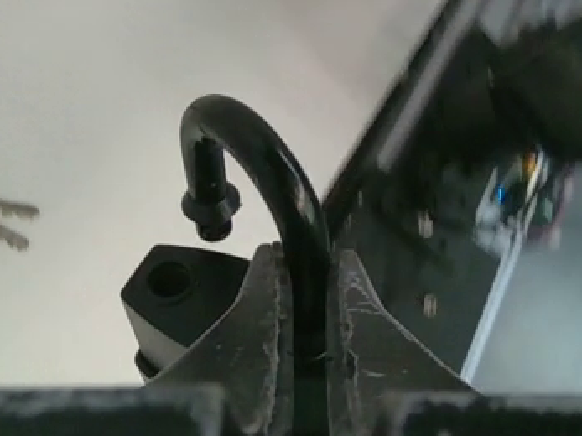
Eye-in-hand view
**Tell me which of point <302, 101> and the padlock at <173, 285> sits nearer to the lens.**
the padlock at <173, 285>

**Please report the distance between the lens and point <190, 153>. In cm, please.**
14.2 centimetres

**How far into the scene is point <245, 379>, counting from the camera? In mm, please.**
81 millimetres

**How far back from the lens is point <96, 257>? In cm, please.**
37.8 centimetres

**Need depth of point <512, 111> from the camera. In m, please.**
0.429 metres

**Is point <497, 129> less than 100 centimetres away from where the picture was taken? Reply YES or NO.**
YES

